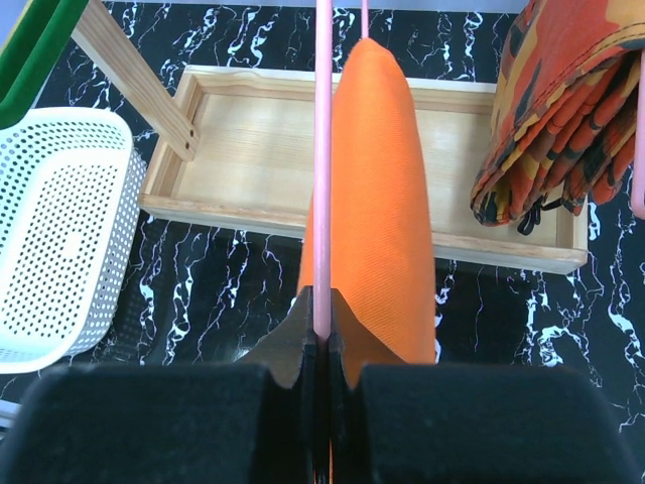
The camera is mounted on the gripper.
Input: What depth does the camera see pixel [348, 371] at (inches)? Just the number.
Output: 2.8
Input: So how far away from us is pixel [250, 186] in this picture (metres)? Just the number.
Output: 0.571
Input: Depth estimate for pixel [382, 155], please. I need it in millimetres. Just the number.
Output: 205
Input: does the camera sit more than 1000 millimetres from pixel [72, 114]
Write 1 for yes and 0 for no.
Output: 0
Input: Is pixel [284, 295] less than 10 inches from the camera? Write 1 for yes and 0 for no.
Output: 0
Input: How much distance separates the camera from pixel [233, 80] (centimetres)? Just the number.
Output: 59.3
